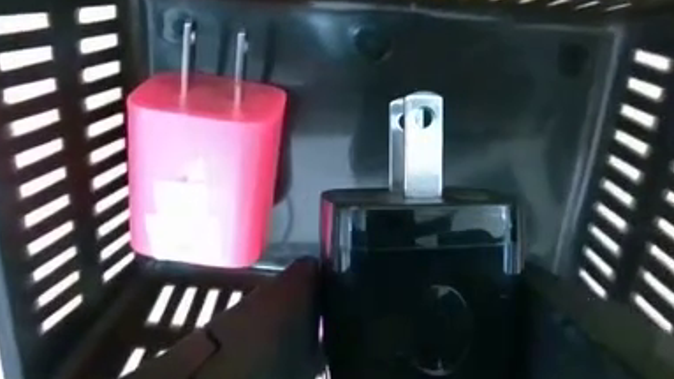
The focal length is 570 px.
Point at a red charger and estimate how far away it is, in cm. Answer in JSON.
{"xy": [203, 168], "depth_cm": 12.9}
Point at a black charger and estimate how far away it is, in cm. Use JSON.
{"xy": [417, 312], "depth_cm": 8.8}
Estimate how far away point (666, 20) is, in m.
0.13
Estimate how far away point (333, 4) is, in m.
0.15
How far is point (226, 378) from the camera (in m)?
0.06
